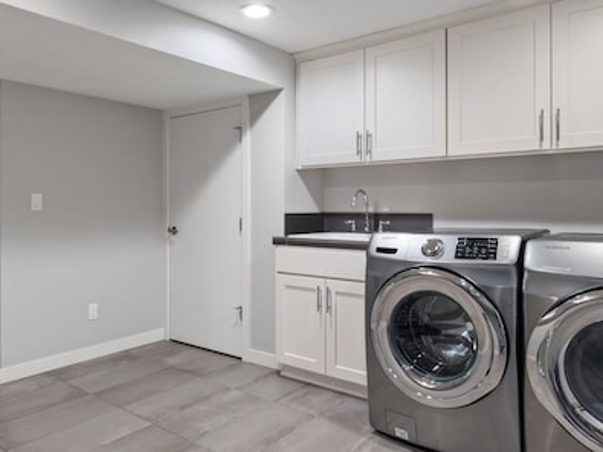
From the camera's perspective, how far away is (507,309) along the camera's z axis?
2089 mm

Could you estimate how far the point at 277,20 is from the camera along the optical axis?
2.73 metres

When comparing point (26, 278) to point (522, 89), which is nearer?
point (522, 89)

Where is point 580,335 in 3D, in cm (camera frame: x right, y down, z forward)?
(103, 41, 194)

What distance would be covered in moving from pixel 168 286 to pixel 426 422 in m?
2.49

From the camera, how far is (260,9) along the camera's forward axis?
2.56 metres

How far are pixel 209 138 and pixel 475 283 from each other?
7.71 ft

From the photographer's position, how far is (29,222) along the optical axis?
3090 millimetres

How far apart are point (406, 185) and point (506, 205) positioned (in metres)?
0.62

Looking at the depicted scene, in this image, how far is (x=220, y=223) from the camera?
12.1ft

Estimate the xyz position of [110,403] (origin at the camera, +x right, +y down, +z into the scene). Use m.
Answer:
(-1.11, 1.03, 2.70)

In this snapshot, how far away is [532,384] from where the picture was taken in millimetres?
2016

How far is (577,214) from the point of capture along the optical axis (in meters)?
2.75

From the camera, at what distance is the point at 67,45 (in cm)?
226

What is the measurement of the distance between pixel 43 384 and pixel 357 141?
8.44 ft

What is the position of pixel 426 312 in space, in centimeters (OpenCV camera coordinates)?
(58, 41, 237)

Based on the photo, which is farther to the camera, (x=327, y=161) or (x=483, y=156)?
(x=327, y=161)

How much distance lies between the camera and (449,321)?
230 cm

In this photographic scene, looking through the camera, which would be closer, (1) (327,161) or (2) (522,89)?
(2) (522,89)

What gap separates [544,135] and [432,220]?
85cm

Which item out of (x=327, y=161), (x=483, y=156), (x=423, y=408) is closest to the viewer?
(x=423, y=408)

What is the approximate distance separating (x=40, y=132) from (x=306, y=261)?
203 centimetres

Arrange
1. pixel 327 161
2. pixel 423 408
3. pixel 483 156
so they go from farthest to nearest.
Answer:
pixel 327 161 → pixel 483 156 → pixel 423 408
